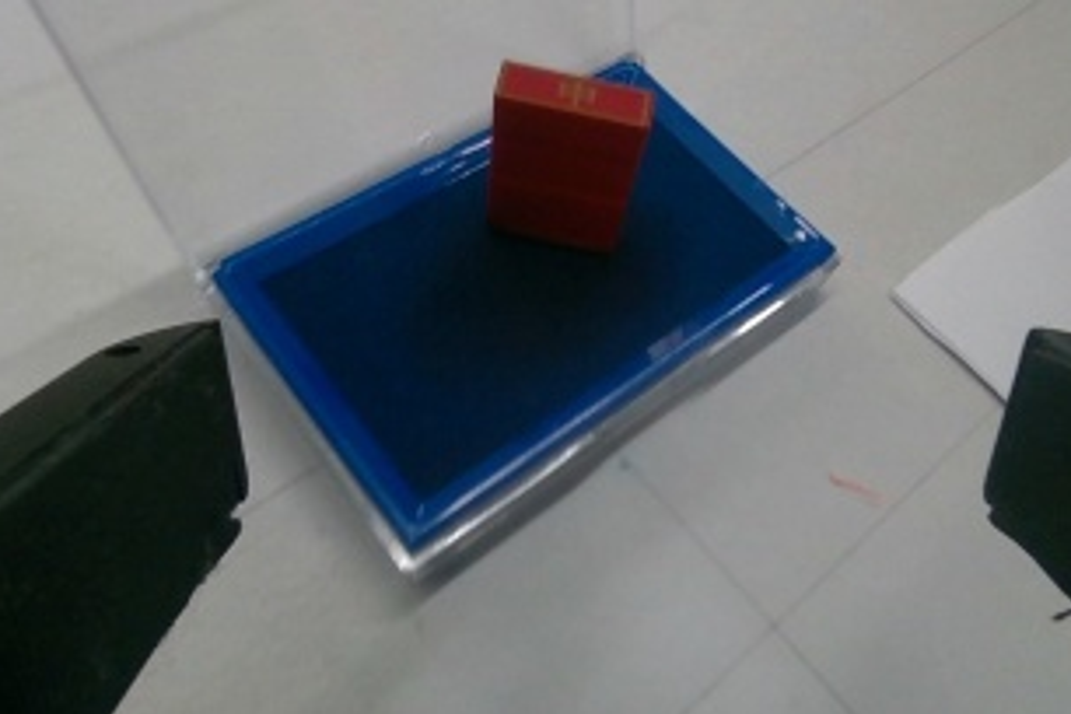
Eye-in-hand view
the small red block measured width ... 1.2 inches
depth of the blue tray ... 6.8 inches
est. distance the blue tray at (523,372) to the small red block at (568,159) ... 1.9 inches
